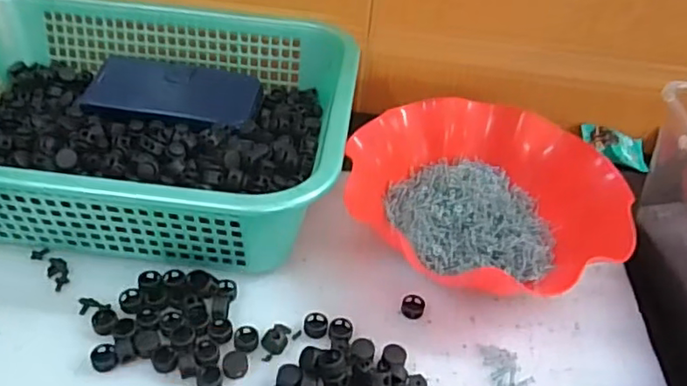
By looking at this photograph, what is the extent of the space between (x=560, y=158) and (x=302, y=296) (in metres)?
0.269

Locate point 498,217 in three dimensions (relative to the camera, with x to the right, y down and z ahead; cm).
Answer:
(13.2, 2.0, 51.2)

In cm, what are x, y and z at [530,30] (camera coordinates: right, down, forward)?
(18.9, -16.5, 60.8)

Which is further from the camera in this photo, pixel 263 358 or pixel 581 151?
pixel 581 151

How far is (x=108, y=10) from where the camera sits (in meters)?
0.623

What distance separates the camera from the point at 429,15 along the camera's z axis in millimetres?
613

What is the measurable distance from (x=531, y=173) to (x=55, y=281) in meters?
0.415

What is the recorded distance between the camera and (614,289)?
0.493m

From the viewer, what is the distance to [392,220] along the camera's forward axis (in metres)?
0.499

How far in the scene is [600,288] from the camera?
49.1 cm

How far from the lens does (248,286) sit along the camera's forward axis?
463mm

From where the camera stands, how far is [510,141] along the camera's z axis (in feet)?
1.869

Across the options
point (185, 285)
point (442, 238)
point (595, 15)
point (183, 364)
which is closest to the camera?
point (183, 364)

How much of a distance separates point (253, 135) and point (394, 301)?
0.669ft

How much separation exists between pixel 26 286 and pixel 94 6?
31.4 cm

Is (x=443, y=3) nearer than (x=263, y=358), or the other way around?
(x=263, y=358)

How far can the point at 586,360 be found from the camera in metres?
0.441

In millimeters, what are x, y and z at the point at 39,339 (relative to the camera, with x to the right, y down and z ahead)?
(-210, 101, 415)

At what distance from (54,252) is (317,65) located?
305 mm

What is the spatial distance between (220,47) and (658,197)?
0.443 metres

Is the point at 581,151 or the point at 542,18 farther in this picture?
the point at 542,18

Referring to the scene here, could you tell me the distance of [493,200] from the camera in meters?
0.519

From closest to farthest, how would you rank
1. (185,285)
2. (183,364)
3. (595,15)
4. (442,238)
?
(183,364) → (185,285) → (442,238) → (595,15)
